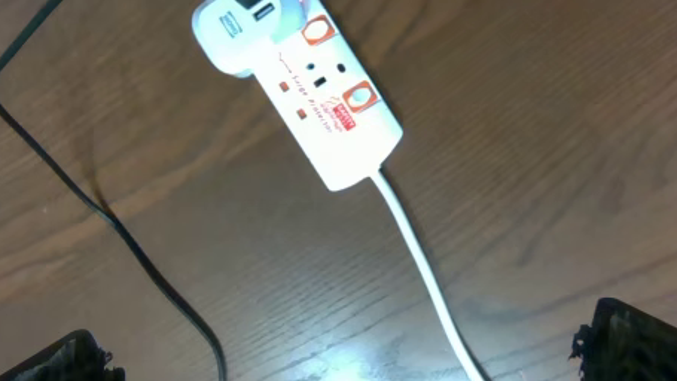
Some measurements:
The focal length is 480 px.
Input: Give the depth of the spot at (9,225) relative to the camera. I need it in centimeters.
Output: 37.7
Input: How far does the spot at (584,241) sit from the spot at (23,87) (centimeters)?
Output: 43.9
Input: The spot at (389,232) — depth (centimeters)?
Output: 36.0
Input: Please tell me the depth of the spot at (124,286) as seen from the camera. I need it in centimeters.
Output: 37.6
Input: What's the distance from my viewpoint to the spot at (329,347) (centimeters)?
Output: 37.1
